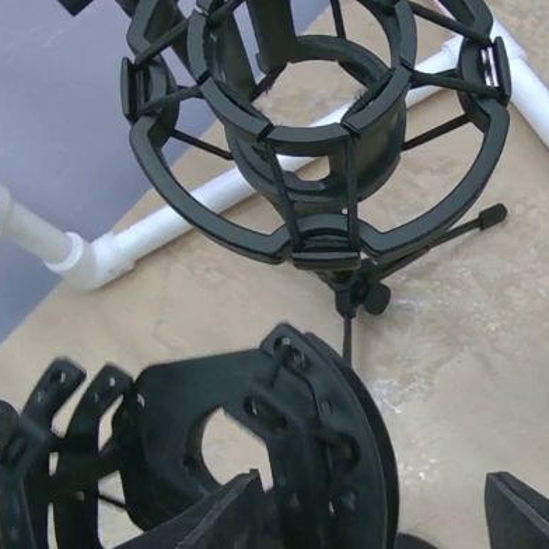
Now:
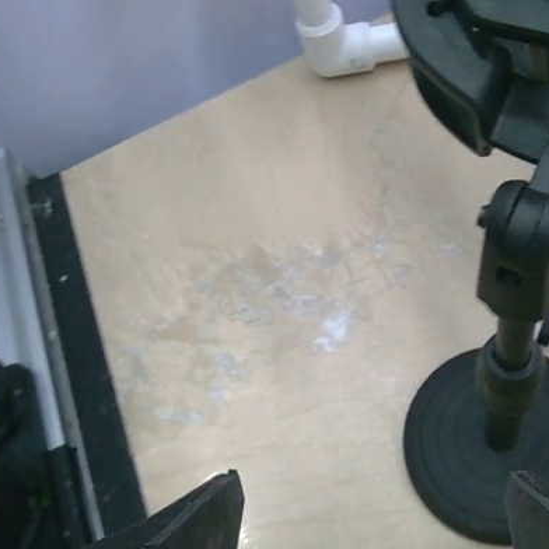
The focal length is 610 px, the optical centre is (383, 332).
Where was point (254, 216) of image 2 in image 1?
hidden
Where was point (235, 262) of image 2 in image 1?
hidden
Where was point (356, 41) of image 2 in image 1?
[106, 253]
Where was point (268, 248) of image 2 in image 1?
hidden
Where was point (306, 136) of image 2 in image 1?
[97, 349]
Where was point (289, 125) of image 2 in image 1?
[79, 343]
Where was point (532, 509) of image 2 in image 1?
on the gripper
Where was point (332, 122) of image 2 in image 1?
[116, 327]
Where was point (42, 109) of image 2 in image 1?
out of view
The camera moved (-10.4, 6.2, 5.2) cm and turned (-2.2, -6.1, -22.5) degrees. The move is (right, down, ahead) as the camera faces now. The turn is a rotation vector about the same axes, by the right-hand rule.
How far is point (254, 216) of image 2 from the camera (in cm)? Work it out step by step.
Same point in image 1: hidden, so can't triangulate
Depth ~ 43.2 cm
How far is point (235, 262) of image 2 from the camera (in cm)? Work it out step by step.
Same point in image 1: hidden, so can't triangulate
Depth ~ 41.9 cm
